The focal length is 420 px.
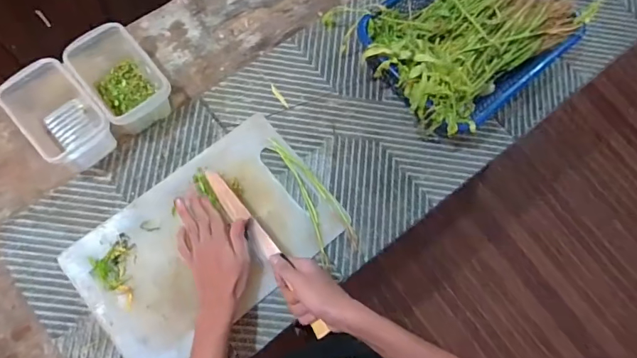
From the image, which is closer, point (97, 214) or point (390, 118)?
point (97, 214)

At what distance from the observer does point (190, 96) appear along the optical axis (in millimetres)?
732

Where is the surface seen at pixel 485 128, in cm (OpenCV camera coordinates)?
(29.3, -8.8, 77.9)

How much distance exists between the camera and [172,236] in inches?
25.34

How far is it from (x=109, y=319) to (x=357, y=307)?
1.208ft

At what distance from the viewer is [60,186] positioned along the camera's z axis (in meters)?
0.662

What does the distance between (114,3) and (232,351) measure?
1140 millimetres

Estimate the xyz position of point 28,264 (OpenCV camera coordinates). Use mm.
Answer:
(-448, 132, 613)

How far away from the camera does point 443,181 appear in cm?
73.8

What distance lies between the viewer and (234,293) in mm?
564

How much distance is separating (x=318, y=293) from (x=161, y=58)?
20.10 inches

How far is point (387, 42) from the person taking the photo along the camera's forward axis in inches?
28.65

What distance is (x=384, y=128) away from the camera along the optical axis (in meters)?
0.756

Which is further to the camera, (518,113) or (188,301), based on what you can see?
(518,113)

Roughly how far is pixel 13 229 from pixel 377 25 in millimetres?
674

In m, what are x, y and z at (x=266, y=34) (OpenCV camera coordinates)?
(-0.097, -0.269, 0.789)

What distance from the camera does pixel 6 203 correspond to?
64.7 centimetres

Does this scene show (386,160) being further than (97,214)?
Yes

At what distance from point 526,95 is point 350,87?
0.315 m

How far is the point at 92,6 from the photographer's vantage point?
48.98 inches

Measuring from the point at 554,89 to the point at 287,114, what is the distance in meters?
0.497
